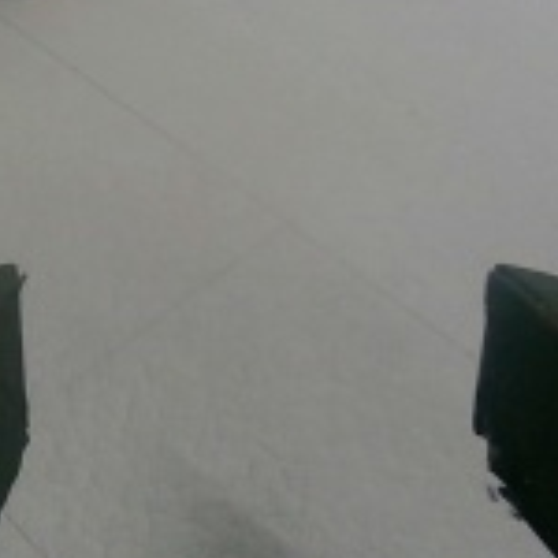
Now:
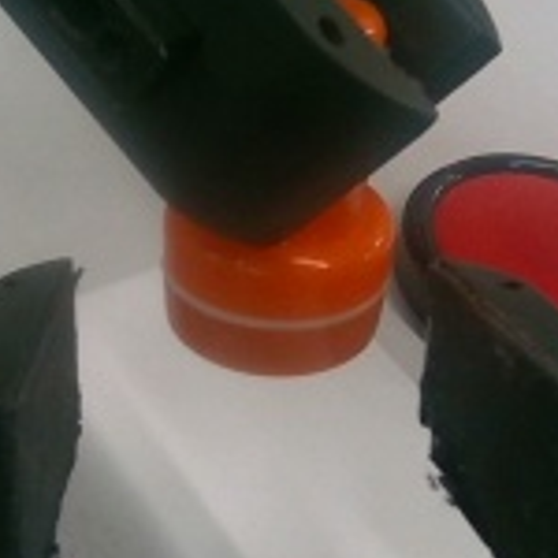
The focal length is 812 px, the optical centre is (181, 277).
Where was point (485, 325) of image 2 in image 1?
on the gripper
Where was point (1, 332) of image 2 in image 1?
on the gripper
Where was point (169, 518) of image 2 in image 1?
out of view
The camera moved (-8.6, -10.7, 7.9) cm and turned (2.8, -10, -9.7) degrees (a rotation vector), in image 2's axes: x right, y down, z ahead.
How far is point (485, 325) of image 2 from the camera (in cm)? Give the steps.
Same point in image 1: it moves with the camera, so can't triangulate
Estimated depth ≈ 8.6 cm
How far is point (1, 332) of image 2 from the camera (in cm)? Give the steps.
Same point in image 1: it moves with the camera, so can't triangulate
Estimated depth ≈ 8.2 cm
